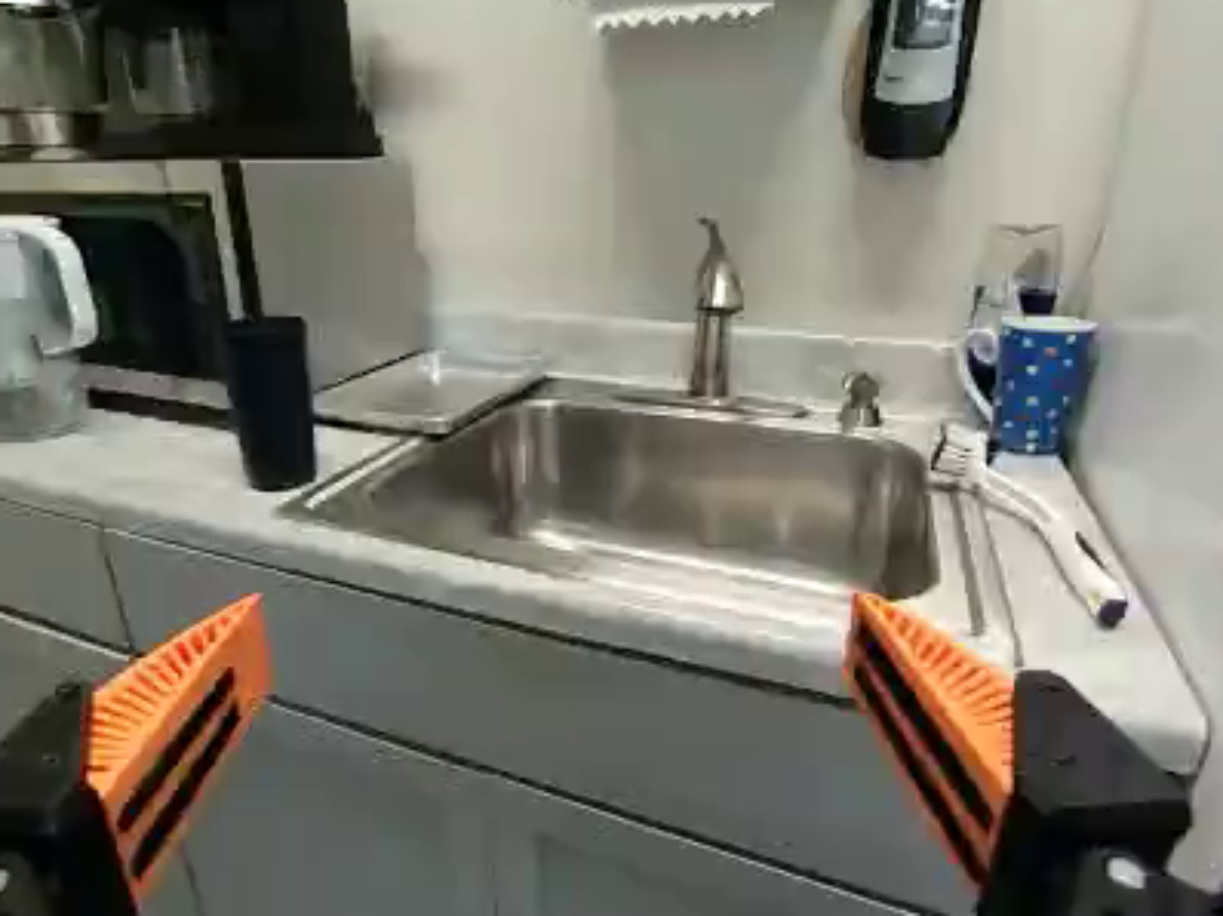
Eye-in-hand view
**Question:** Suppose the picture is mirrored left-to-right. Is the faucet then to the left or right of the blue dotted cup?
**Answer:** Right.

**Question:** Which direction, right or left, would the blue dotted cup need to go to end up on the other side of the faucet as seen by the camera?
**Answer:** Left.

